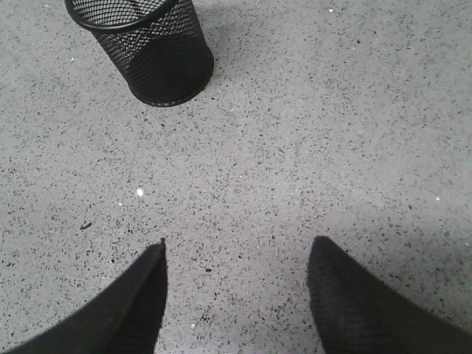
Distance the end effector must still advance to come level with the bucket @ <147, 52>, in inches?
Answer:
Estimated 6.9 in.
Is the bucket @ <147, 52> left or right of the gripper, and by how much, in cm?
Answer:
For the bucket @ <147, 52>: 6.4 cm to the left.
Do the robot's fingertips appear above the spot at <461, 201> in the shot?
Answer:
No.
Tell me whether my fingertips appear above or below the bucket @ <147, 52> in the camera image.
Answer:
The fingertips appear below the bucket @ <147, 52> in the camera image.
